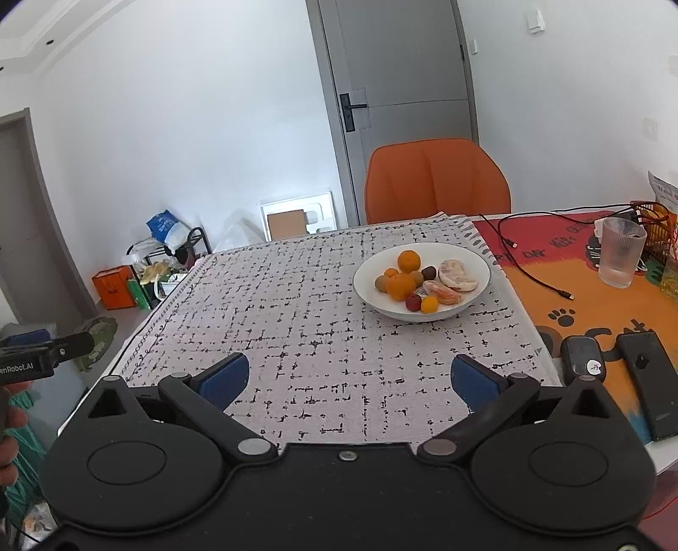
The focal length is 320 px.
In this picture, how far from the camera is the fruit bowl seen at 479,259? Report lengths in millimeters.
It's about 467 mm away.
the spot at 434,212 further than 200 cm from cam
no
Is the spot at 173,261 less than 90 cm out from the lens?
no
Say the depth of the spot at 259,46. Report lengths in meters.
It's 1.459 m away.
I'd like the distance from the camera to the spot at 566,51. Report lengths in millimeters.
Roughly 631 mm.
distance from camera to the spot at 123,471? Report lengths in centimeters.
Approximately 3.9 cm.
